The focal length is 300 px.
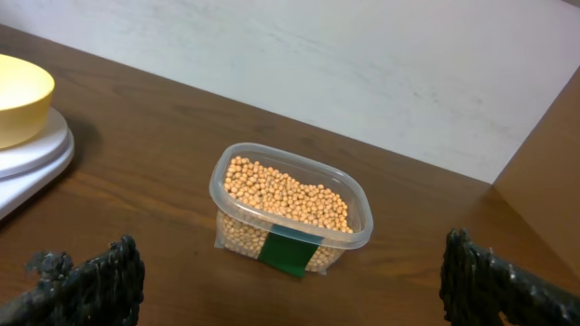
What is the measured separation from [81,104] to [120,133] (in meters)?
0.087

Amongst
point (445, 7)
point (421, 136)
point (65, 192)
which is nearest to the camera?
point (65, 192)

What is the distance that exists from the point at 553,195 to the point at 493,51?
0.299 meters

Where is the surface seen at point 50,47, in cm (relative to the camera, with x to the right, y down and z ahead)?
(-44.0, -21.1, 54.3)

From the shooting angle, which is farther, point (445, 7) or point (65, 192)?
point (445, 7)

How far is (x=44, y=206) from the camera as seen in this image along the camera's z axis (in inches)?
10.78

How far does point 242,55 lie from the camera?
56.6 centimetres

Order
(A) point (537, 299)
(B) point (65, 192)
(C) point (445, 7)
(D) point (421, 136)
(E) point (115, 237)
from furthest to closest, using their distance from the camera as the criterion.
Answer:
(D) point (421, 136) → (C) point (445, 7) → (B) point (65, 192) → (E) point (115, 237) → (A) point (537, 299)

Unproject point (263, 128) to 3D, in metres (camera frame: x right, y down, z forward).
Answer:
(-0.047, -0.063, 0.545)

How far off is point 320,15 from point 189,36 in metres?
0.241

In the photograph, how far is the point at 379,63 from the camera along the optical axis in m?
0.582

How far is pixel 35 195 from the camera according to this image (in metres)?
0.280

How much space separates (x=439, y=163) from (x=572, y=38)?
1.077 ft

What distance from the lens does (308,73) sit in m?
0.586

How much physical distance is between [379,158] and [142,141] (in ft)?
1.402

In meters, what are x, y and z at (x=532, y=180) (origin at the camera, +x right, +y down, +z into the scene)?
(0.507, 0.036, 0.630)

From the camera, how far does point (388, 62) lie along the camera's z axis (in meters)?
0.582

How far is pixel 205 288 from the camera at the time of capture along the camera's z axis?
258mm

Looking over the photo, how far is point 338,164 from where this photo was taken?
52.4cm

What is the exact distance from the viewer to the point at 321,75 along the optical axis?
0.589m

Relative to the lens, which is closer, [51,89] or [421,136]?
[51,89]

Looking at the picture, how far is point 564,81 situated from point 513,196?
0.255m

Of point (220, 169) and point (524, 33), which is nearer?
point (220, 169)
